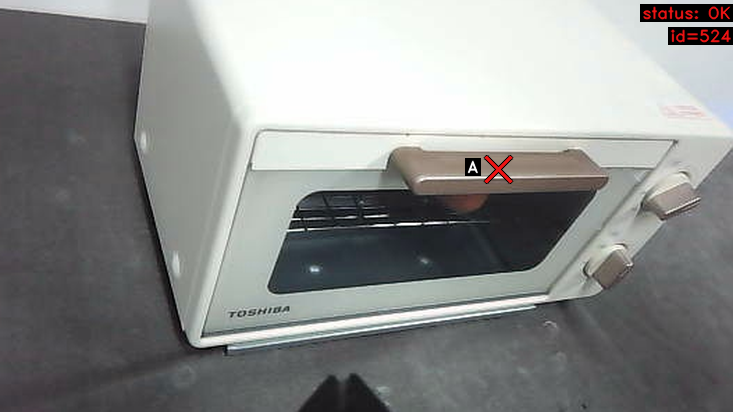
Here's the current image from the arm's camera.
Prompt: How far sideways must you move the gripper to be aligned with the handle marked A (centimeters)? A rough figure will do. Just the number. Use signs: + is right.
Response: +8

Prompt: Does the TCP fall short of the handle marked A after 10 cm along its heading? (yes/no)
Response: yes

